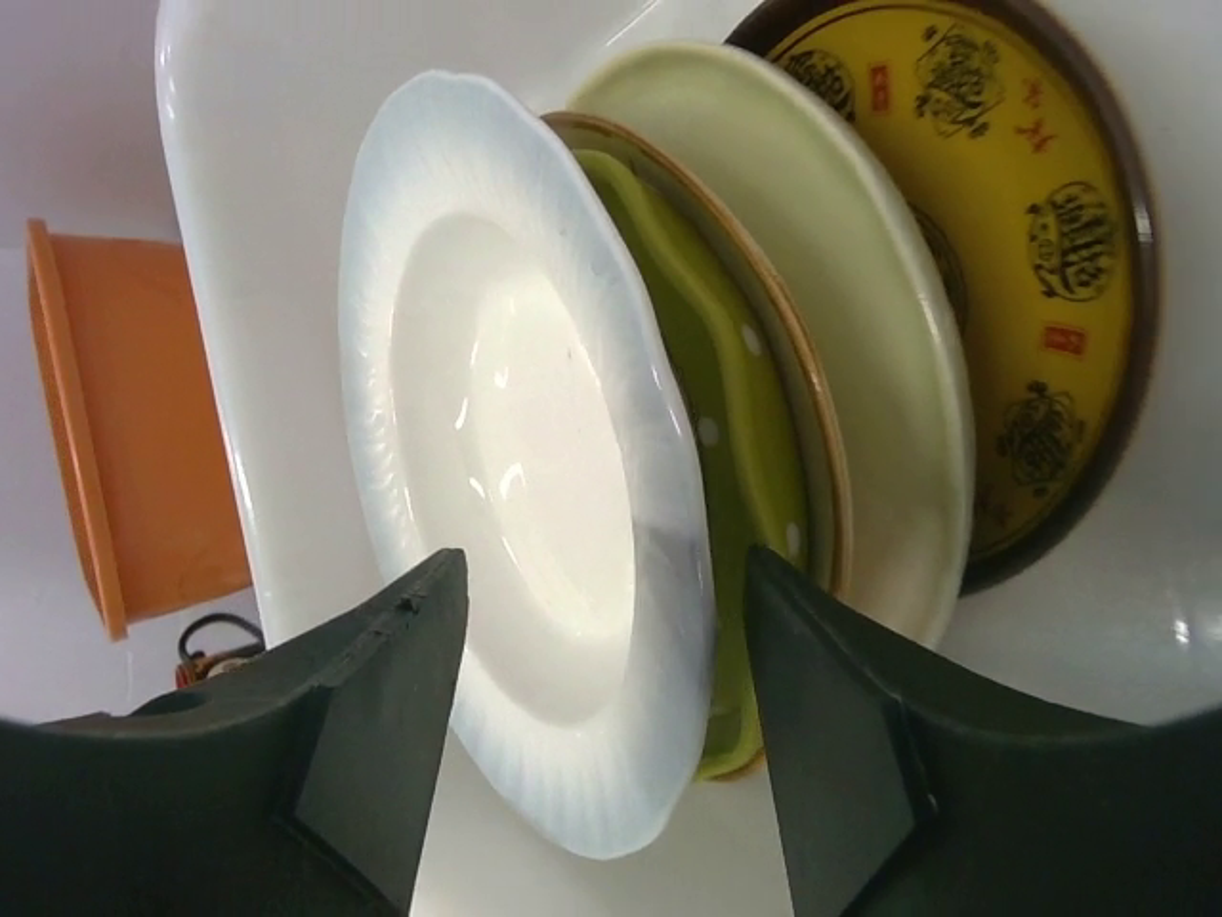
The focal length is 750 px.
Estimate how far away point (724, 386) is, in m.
0.147
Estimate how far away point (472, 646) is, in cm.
25.7
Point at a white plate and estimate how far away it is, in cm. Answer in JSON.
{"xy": [520, 430], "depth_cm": 23.9}
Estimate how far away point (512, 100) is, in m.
0.146
